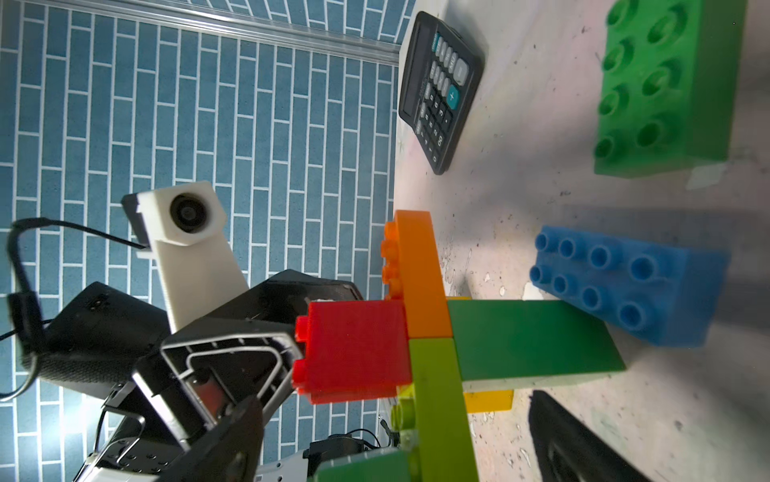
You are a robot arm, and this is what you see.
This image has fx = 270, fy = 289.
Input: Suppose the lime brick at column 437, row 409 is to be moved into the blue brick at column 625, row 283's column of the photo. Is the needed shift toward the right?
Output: Yes
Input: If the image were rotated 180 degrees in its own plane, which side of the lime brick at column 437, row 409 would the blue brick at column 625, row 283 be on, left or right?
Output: Left
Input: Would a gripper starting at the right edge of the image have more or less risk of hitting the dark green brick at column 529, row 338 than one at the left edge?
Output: More
